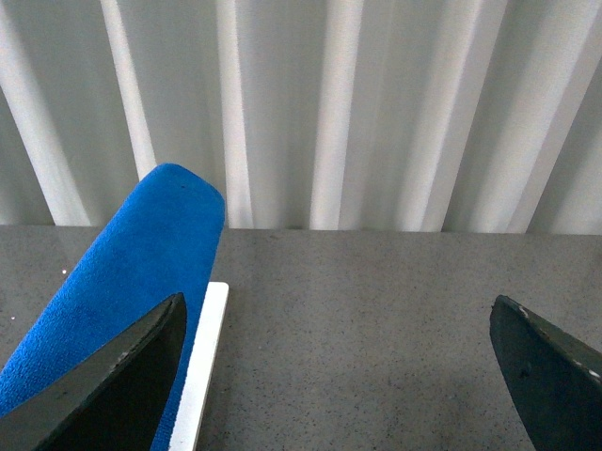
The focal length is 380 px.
- am i right that the white board is further from camera than the point at (53, 244)
(yes/no)
- No
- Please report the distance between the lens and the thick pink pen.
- I can't find the thick pink pen in this picture.
- How far away does the point at (342, 136) sit from the point where this was shot?
- Maybe 56.6 cm.
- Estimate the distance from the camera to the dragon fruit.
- I can't spot any dragon fruit.
